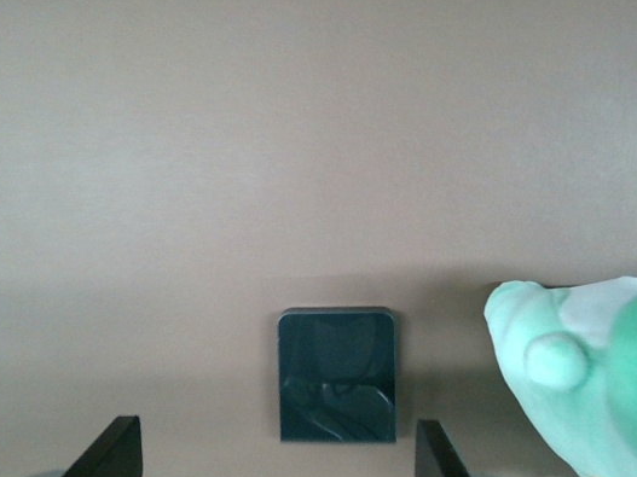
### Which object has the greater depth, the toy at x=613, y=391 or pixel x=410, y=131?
pixel x=410, y=131

